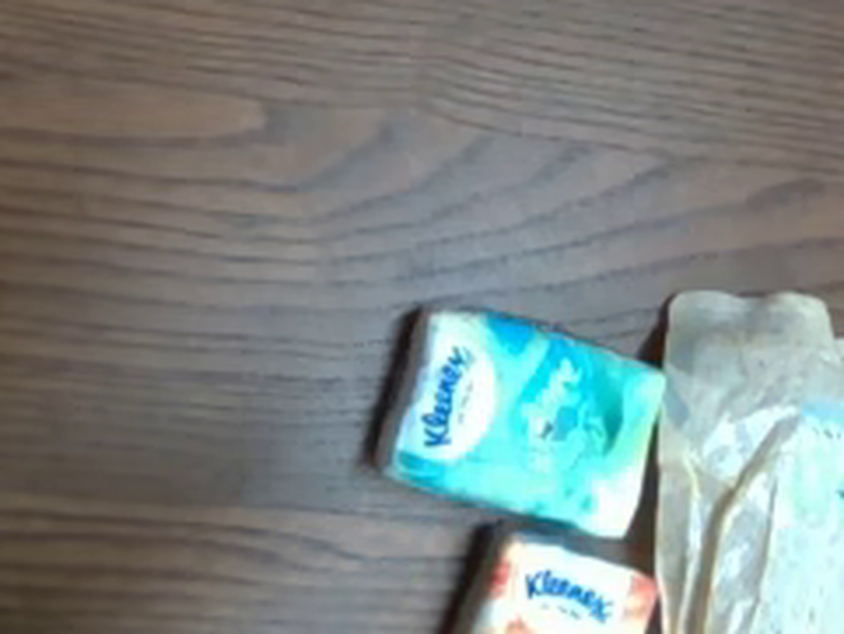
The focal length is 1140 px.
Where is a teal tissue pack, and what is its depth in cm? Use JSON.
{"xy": [523, 415], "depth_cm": 32.8}
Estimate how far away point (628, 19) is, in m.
0.365
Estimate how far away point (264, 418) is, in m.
0.341
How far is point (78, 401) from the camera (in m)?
0.331
